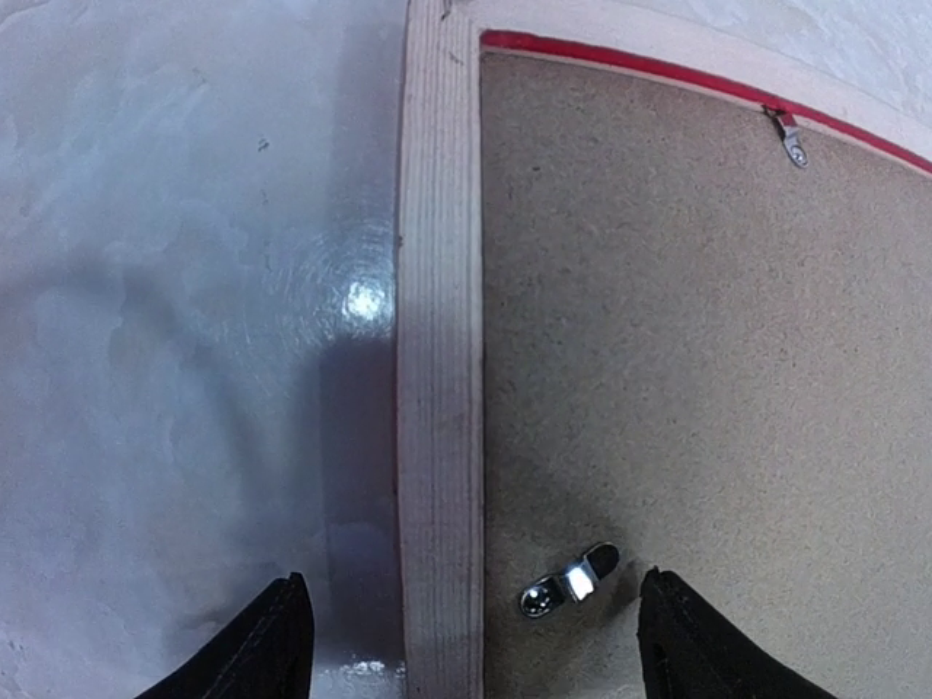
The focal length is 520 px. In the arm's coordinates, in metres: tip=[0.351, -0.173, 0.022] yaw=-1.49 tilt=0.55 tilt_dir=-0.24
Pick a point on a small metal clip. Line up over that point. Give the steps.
Small metal clip: at (574, 583)
Spot straight below the gripper: (473, 605)
Error right in the picture: about 0.023 m
Error up in the picture: about 0.000 m
Picture right, in the arm's axes = (cos(yaw), sin(yaw)) = (cos(-1.49), sin(-1.49)) = (0.081, -0.997)
Picture up, in the arm's axes = (-sin(yaw), cos(yaw)) = (0.997, 0.081)
Move = error right * picture right + error up * picture up = 0.023 * (0.081, -0.997) + 0.000 * (0.997, 0.081) = (0.002, -0.023) m
Target = tip + move = (0.351, -0.173) + (0.002, -0.023) = (0.353, -0.196) m
Length of the move = sqrt(0.002^2 + (-0.023)^2) = 0.023 m
Already lined up (within 0.02 m)? 0.023 >= 0.02, so no
